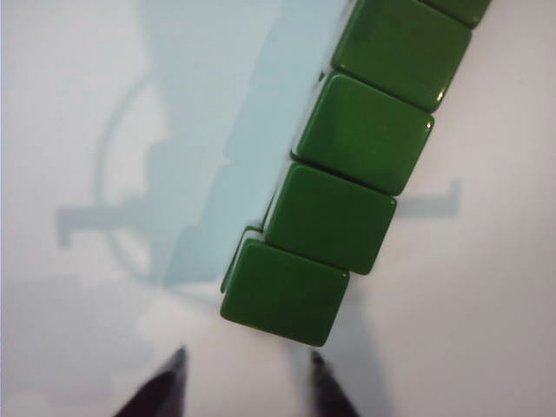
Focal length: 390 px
**Distance between end-effector fingertips and the tile at (366, 135)?**
around 9.1cm

